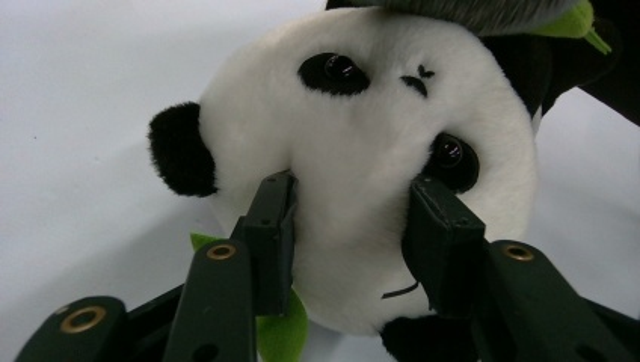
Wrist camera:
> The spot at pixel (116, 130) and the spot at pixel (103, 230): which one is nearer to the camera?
the spot at pixel (103, 230)
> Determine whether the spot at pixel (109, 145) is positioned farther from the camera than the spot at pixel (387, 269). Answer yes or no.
yes
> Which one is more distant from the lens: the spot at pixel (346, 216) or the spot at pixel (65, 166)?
the spot at pixel (65, 166)
